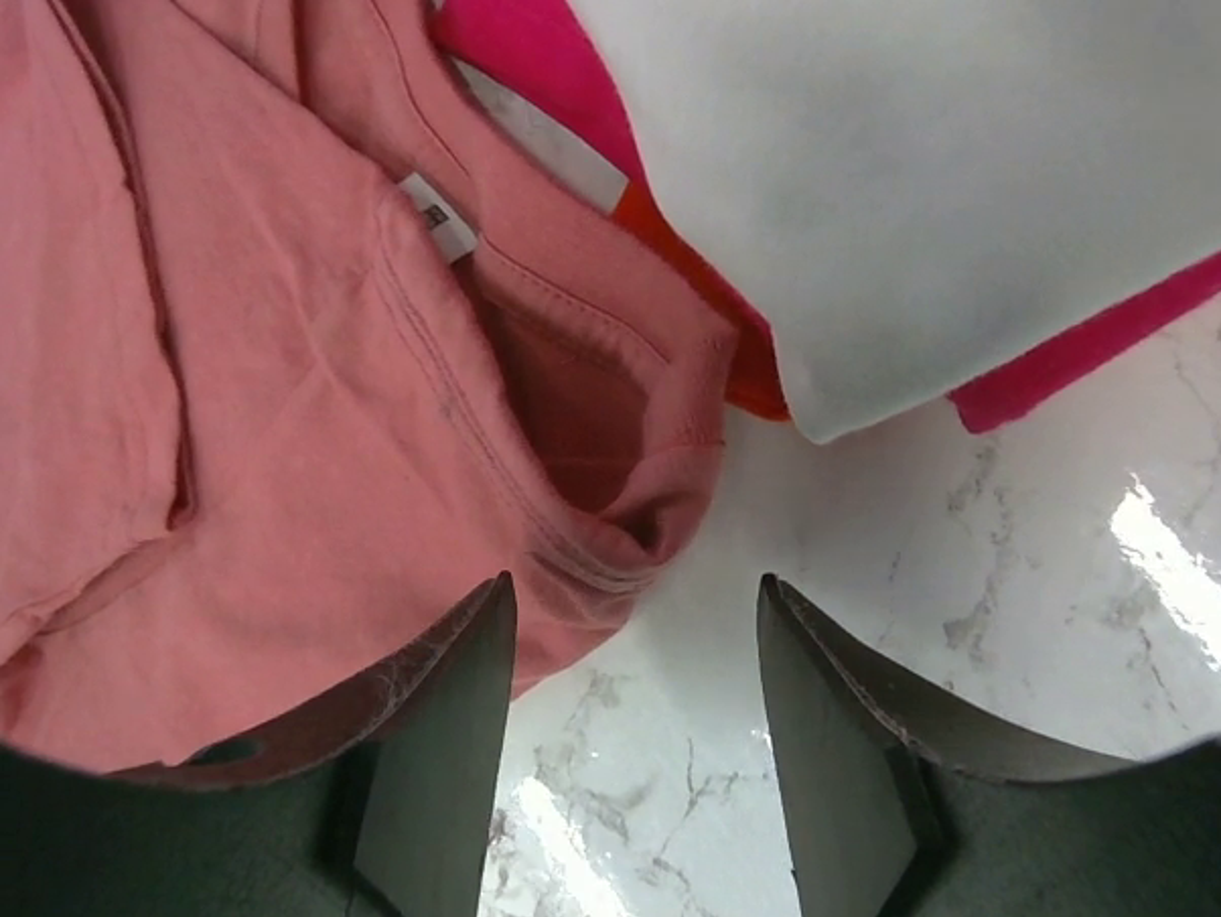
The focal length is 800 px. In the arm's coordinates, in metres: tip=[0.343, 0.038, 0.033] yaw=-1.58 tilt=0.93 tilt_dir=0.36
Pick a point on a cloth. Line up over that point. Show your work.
Cloth: at (925, 183)
Going straight down, the gripper lands at: (681, 584)
Error right in the picture ≈ 0.059 m
Error up in the picture ≈ 0.049 m
Picture right, in the arm's axes = (cos(yaw), sin(yaw)) = (cos(-1.58), sin(-1.58)) = (-0.009, -1.000)
Picture up, in the arm's axes = (-sin(yaw), cos(yaw)) = (1.000, -0.009)
Move = error right · picture right + error up · picture up = 0.059 · (-0.009, -1.000) + 0.049 · (1.000, -0.009) = (0.048, -0.059) m
Goal = tip + move = (0.343, 0.038) + (0.048, -0.059) = (0.391, -0.021) m
Distance to move = √(0.048² + (-0.059)²) = 0.076 m
Already lined up (within 0.02 m)? 0.076 ≥ 0.02, so no
